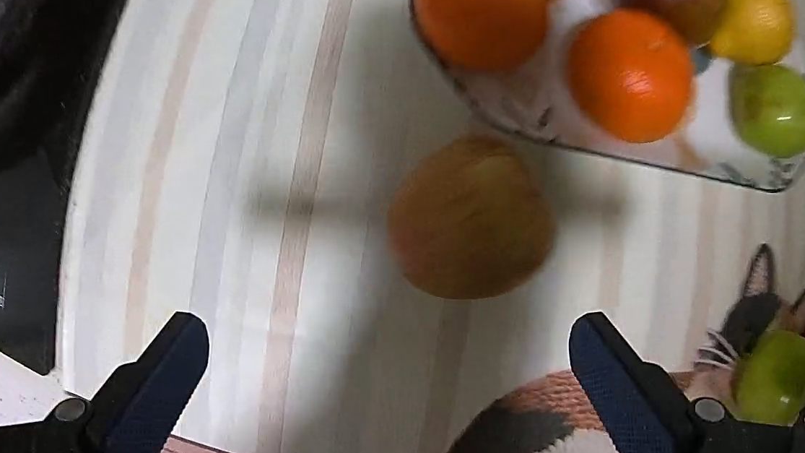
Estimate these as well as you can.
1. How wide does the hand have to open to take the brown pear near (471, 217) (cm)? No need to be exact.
6
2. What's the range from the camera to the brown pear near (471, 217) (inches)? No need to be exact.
6
